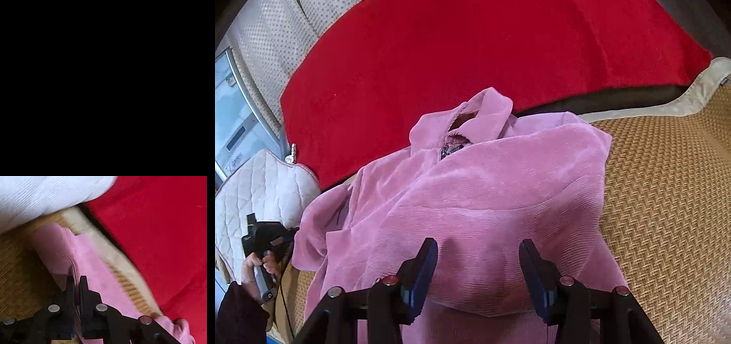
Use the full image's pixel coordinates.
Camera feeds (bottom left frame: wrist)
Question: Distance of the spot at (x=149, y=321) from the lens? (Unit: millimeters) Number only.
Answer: 81

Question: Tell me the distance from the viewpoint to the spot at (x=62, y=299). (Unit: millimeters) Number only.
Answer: 95

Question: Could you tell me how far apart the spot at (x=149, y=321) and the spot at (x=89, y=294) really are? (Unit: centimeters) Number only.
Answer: 4.8

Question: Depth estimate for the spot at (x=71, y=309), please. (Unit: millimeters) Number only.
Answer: 88

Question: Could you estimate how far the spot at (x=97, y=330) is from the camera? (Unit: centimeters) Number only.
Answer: 7.8

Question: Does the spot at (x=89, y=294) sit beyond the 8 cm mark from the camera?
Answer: Yep.

